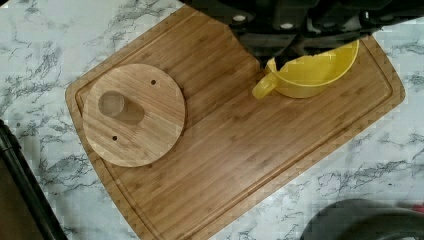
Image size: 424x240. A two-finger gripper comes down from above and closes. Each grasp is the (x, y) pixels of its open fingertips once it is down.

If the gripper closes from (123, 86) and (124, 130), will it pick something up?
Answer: Yes

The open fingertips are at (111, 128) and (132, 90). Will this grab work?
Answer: Yes

